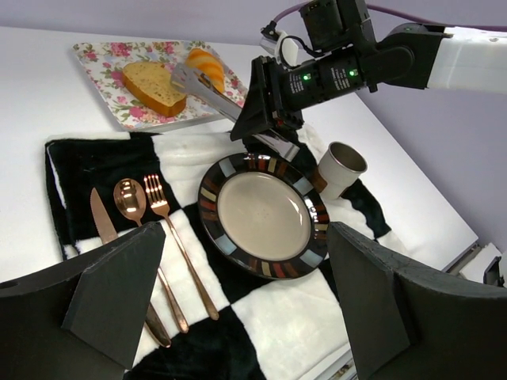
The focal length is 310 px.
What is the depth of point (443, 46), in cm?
31.8
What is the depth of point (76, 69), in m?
0.52
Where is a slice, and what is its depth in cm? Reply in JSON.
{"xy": [154, 85], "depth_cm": 53.3}
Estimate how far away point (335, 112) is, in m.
0.79
